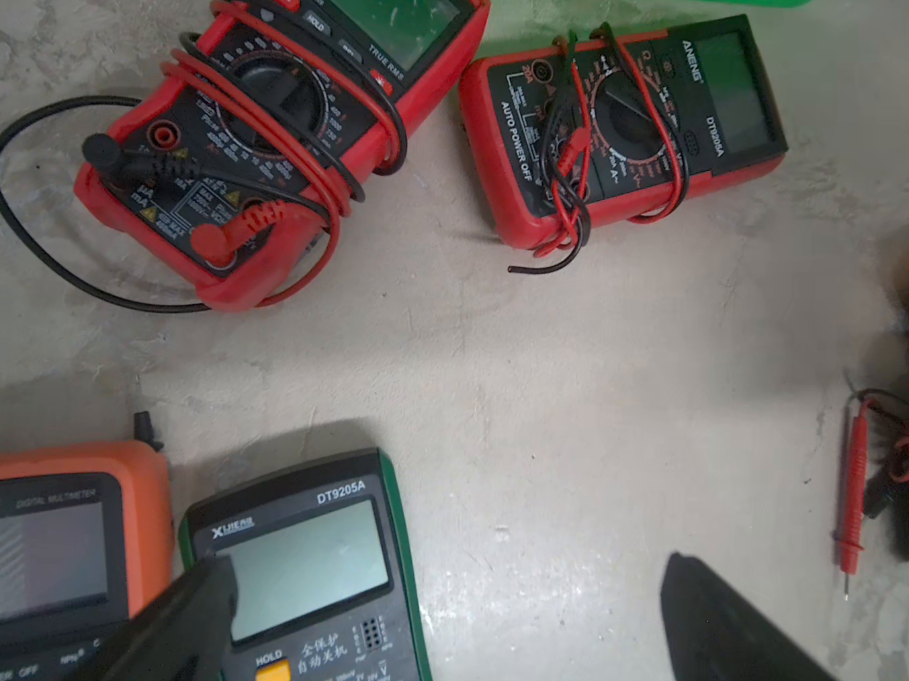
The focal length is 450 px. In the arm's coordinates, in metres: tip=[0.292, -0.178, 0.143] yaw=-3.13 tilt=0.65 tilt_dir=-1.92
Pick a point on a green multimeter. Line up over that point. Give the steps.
Green multimeter: pixel (326, 673)
Going straight down, the gripper lands at: (389, 484)
Gap right in the image ≈ -0.023 m
Gap up in the image ≈ -0.067 m
Image right, in the arm's axes = (cos(yaw), sin(yaw)) = (cos(-3.13), sin(-3.13)) = (-1.000, -0.012)
Image up, in the arm's axes = (-sin(yaw), cos(yaw)) = (0.012, -1.000)
Move = gap right × image right + gap up × image up = -0.023 × (-1.000, -0.012) + (-0.067) × (0.012, -1.000) = (0.022, 0.067) m
Target = tip + move = (0.292, -0.178) + (0.022, 0.067) = (0.314, -0.111) m
Distance to move = √(0.022² + 0.067²) = 0.071 m
Lined up to begin with (within 0.02 m)? 0.071 ≥ 0.02, so no
